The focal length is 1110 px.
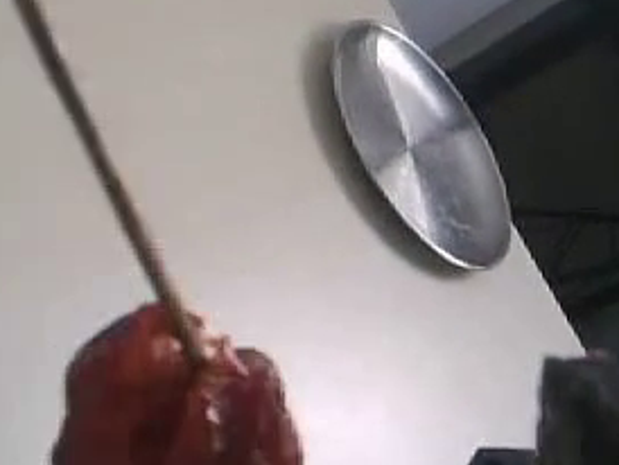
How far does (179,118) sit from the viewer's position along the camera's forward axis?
0.60m

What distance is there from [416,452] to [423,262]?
148mm

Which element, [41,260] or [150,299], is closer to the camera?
[41,260]

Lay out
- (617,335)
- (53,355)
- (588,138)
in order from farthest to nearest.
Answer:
1. (588,138)
2. (617,335)
3. (53,355)

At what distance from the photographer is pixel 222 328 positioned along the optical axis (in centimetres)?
55.6

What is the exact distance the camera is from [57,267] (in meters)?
0.49

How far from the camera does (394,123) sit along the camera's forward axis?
2.644ft

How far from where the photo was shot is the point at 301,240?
64.9cm

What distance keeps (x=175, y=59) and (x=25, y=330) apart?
0.22 meters

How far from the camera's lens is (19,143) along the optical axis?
1.643 feet

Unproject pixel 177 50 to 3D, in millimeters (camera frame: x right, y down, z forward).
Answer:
(-76, -105, 633)

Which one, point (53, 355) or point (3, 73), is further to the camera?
point (3, 73)

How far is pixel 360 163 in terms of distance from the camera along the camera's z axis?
74.5cm

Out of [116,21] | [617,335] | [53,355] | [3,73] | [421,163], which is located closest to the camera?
[53,355]

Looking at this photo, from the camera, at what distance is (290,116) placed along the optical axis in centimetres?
69.9

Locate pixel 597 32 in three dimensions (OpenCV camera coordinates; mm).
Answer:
(582, -407, 2281)

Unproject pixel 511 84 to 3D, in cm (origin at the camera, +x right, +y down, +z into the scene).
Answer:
(43.2, -31.8, 240.0)

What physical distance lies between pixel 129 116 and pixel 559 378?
47.9cm

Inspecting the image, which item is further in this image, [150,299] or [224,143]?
[224,143]

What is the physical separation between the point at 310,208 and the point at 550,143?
2.54m

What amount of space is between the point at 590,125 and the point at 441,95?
8.492 feet

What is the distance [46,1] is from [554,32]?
1844 mm

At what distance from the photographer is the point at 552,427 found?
11.7 cm
